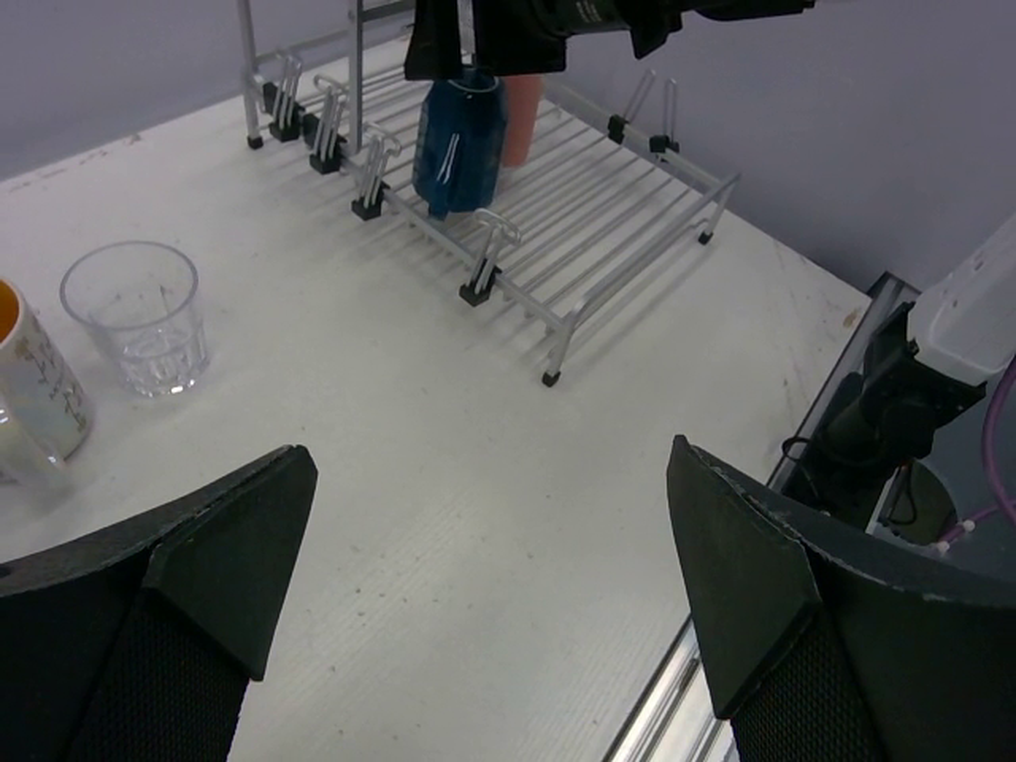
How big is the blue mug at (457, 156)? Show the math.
Real size ≈ 11.9 cm
Edges: (450, 212), (470, 69)
Size in the image = sqrt((470 - 450)^2 + (212 - 69)^2) = 144 px
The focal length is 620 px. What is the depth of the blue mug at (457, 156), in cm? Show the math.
Depth = focal length * real size / size in the image = 620 * 11.9 / 144 = 51.2 cm
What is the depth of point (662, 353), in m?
0.60
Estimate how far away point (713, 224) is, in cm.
69.6
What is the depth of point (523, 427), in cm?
51.4
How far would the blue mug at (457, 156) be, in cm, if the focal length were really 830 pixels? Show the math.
Depth = focal length * real size / size in the image = 830 * 11.9 / 144 = 68.6 cm
